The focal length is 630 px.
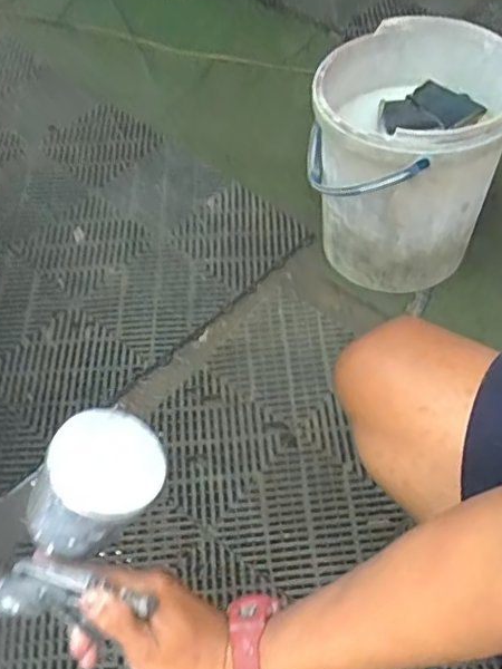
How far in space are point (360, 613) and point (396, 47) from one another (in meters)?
0.883

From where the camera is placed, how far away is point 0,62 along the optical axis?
1.499 m

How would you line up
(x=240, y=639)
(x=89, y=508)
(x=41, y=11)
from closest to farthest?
(x=89, y=508), (x=240, y=639), (x=41, y=11)

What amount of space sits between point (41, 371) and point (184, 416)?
0.850 feet

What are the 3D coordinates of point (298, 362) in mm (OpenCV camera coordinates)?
(76, 49, 1006)

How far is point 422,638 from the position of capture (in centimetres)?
37.8

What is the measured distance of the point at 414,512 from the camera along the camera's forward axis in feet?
1.850

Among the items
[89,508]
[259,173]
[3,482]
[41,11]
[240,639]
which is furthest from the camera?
[41,11]

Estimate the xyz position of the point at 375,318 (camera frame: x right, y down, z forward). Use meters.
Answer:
(0.210, -0.023, 1.071)

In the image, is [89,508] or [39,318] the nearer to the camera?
[89,508]

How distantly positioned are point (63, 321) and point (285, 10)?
38.39 inches

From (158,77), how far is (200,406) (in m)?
0.873

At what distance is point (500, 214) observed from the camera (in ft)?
3.674

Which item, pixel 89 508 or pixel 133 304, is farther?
pixel 133 304

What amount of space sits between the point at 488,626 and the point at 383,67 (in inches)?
35.81

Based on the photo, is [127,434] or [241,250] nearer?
[127,434]

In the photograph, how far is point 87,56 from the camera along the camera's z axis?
1.600 meters

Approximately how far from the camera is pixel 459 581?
1.206ft

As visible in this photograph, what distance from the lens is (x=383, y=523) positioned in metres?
0.829

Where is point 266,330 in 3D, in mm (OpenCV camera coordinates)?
(25, -2, 1044)

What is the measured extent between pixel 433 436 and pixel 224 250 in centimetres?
69.1

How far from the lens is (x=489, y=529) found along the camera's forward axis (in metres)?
0.368

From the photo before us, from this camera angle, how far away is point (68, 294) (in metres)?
1.131
